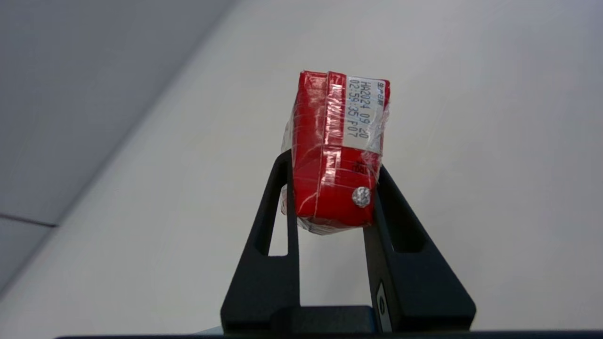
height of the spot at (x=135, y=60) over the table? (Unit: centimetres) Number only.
5.7
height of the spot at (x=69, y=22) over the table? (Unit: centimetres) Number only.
12.6
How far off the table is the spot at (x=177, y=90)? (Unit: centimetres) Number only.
0.0
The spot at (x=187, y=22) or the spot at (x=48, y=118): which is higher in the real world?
spot at (x=48, y=118)
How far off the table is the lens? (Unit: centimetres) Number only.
30.5
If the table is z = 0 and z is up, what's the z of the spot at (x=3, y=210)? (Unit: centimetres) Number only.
5.9
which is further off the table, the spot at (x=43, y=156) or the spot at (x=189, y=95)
spot at (x=43, y=156)
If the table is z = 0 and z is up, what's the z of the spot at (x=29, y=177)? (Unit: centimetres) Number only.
6.1
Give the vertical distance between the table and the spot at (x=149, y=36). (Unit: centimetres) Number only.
6.2
